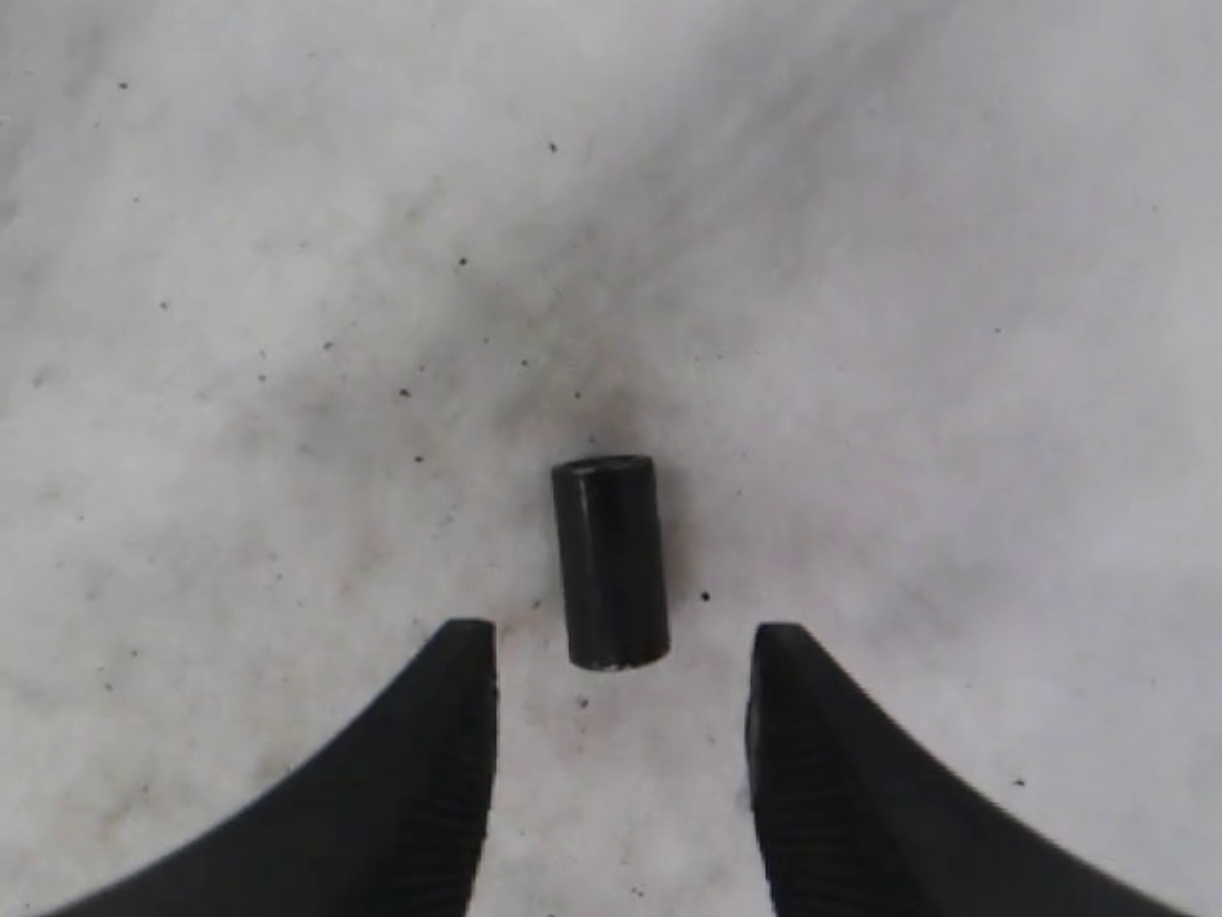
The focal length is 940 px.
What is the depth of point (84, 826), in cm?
16.7
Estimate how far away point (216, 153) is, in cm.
16.3
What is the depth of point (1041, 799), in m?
0.184
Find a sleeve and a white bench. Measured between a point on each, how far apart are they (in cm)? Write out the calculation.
Sleeve: at (611, 564), depth ≈ 15.8 cm
White bench: at (917, 285), depth ≈ 17.6 cm
Difference across the image ≈ 7.5 cm
Depth difference = 17.6 - 15.8 = 1.8 cm
Straight-line distance = sqrt(difference across the image^2 + depth difference^2) = sqrt(7.5^2 + 1.8^2) = 7.7 cm
